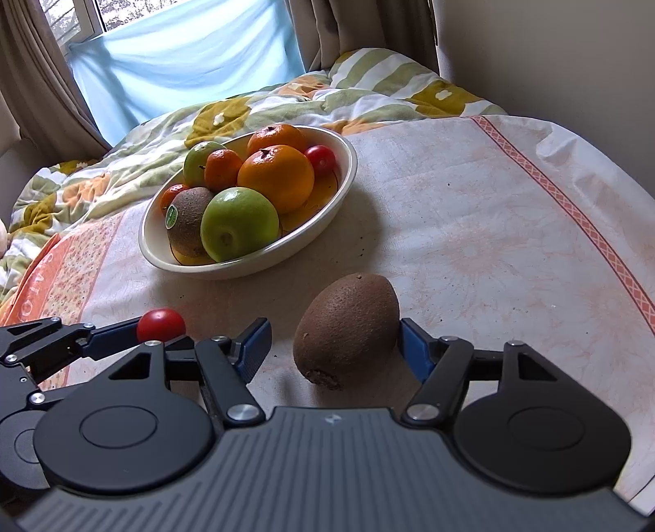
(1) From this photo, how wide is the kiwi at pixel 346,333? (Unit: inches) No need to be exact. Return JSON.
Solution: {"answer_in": 2}
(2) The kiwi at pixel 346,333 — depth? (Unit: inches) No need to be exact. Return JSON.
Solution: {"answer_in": 5}
